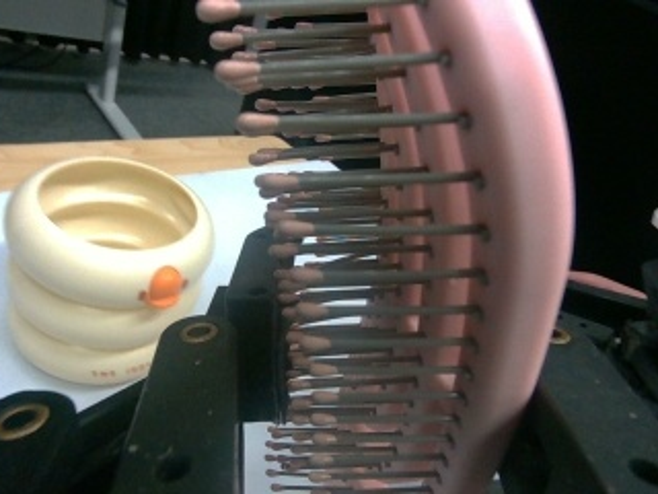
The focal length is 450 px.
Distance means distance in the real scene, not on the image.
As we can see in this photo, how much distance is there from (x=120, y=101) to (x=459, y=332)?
78.09 inches

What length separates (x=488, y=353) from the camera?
65 millimetres

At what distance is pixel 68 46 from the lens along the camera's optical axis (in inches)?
75.06

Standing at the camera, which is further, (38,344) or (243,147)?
(243,147)

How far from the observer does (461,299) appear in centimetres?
6.6

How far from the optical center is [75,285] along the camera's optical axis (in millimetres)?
197

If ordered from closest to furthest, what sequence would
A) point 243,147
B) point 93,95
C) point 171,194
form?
point 171,194
point 243,147
point 93,95

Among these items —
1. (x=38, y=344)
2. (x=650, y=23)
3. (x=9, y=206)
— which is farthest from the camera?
(x=650, y=23)

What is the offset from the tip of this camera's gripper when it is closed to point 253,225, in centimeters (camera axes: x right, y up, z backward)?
(-7.7, 2.9, -31.7)

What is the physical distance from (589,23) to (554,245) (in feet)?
3.594

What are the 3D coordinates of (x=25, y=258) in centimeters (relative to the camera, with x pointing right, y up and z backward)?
(-13.9, -0.5, -19.7)

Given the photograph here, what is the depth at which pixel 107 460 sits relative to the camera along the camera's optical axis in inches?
2.41

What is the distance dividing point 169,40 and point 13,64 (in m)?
0.725

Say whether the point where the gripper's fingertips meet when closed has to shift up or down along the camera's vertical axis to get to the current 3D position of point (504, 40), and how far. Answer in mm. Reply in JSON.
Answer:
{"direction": "up", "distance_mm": 31}

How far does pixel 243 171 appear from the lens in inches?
19.79

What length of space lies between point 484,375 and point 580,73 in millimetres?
1082

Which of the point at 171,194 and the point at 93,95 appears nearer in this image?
the point at 171,194

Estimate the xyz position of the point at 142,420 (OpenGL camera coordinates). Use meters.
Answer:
(-0.023, -0.022, -0.054)

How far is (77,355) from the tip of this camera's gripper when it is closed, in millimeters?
181

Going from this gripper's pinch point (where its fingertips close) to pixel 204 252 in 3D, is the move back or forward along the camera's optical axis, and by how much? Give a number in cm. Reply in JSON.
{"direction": "forward", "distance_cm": 12.2}

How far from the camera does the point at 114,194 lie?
265mm

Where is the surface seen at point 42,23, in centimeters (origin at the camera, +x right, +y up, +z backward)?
(-94.0, 73.2, -140.5)

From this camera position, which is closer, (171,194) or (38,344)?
(38,344)

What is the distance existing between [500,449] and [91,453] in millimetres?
62

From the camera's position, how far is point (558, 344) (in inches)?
2.99

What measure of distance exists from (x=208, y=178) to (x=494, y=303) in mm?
437

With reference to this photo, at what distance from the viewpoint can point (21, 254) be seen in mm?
198
